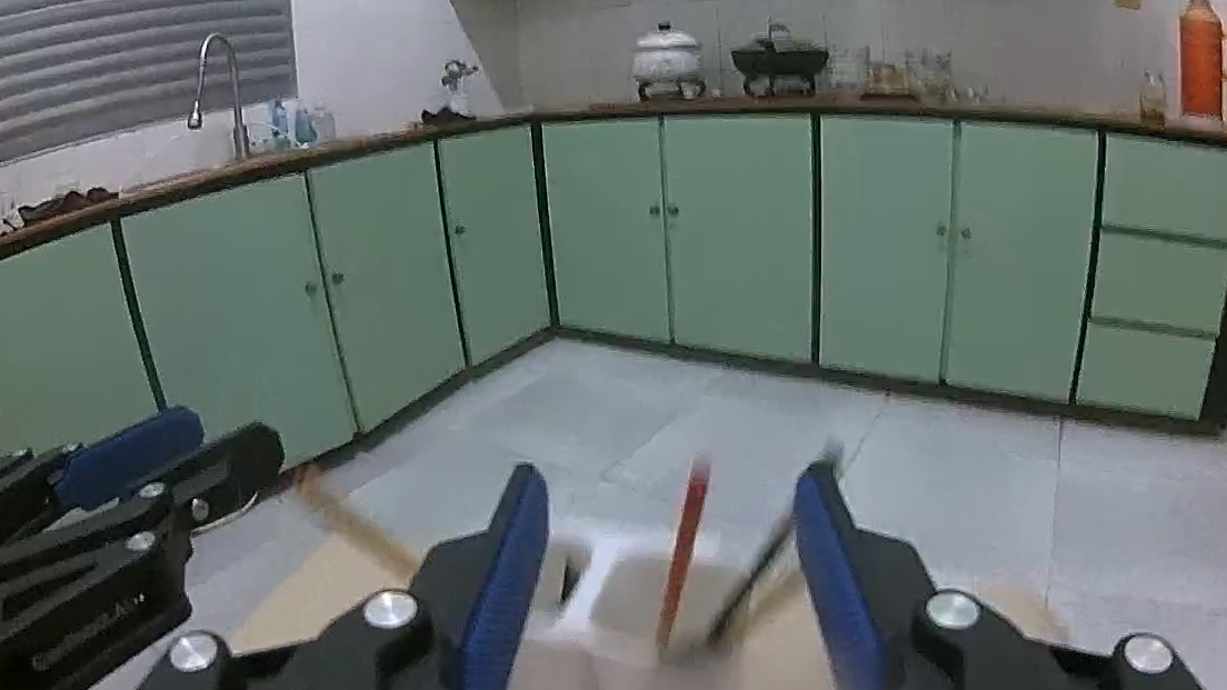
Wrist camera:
If the orange thermos must end up exactly halfway across the photo, which way does it travel, left or right?
left
Turning the camera which way, right or left, would succeed in moving the orange thermos toward the centre of the frame?
right
